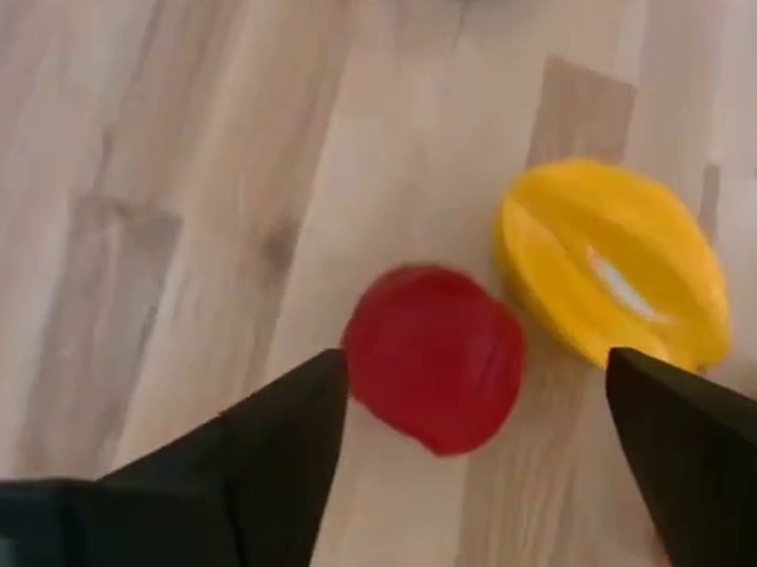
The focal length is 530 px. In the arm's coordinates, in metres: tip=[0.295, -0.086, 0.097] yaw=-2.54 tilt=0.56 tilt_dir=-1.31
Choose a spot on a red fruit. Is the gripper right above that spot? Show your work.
Red fruit: at (435, 337)
Spot straight below the gripper: (434, 370)
Offset right in the picture ≈ 0.000 m
Offset up in the picture ≈ 0.011 m
Picture right, in the arm's axes = (cos(yaw), sin(yaw)) = (cos(-2.54), sin(-2.54)) = (-0.824, -0.566)
Picture up, in the arm's axes = (-sin(yaw), cos(yaw)) = (0.566, -0.824)
Move = offset right × picture right + offset up × picture up = 0.000 × (-0.824, -0.566) + 0.011 × (0.566, -0.824) = (0.006, -0.009) m
New position = tip + move = (0.295, -0.086) + (0.006, -0.009) = (0.301, -0.095) m
Length of the move = √(0.006² + (-0.009)²) = 0.011 m
Lined up (within 0.02 m)? 0.011 < 0.02, so yes
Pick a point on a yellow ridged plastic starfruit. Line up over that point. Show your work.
Yellow ridged plastic starfruit: at (609, 265)
Spot straight below the gripper: (434, 370)
Offset right in the picture ≈ 0.064 m
Offset up in the picture ≈ 0.036 m
Picture right, in the arm's axes = (cos(yaw), sin(yaw)) = (cos(-2.54), sin(-2.54)) = (-0.824, -0.566)
Picture up, in the arm's axes = (-sin(yaw), cos(yaw)) = (0.566, -0.824)
Move = offset right × picture right + offset up × picture up = 0.064 × (-0.824, -0.566) + 0.036 × (0.566, -0.824) = (-0.032, -0.066) m
New position = tip + move = (0.295, -0.086) + (-0.032, -0.066) = (0.263, -0.152) m
Length of the move = √((-0.032)² + (-0.066)²) = 0.073 m
Lined up before the move (within 0.02 m)? 0.073 ≥ 0.02, so no
